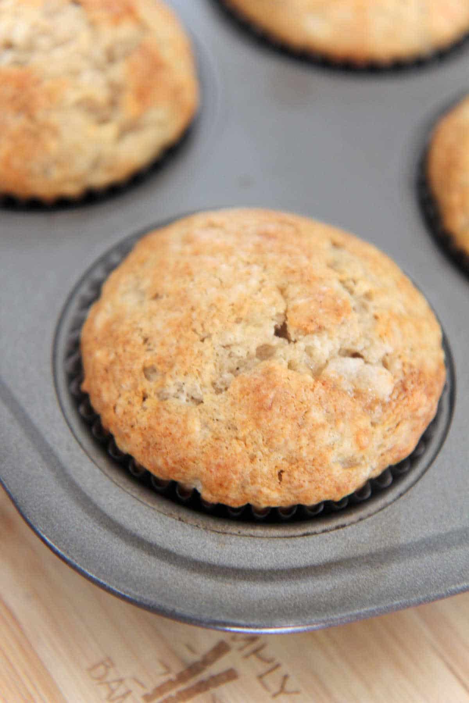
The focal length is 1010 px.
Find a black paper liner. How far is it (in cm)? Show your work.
Pixel: (178, 488)
Edge pixels: (66, 356), (361, 502)
Size in pixels = sqrt((361 - 66)**2 + (502 - 356)**2) = 329 px
True size ~ 6.1 cm
Distance = focal length * true size / size in pixels = 1010 * 6.1 / 329 = 18.7 cm
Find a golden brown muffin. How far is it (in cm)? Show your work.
Pixel: (262, 358)
Edge pixels: (81, 336), (441, 381)
Size in pixels = sqrt((441 - 81)**2 + (381 - 336)**2) = 363 px
True size ~ 6.6 cm
Distance = focal length * true size / size in pixels = 1010 * 6.6 / 363 = 18.4 cm
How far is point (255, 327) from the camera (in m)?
0.185
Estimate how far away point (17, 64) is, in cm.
21.1
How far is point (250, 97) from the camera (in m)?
0.240
